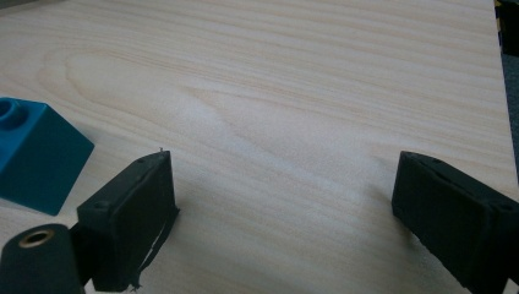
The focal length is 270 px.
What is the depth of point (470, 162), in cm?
10.9
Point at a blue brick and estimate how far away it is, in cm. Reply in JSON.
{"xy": [37, 157], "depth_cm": 8.8}
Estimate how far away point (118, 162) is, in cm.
11.1
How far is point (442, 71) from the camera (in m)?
0.133
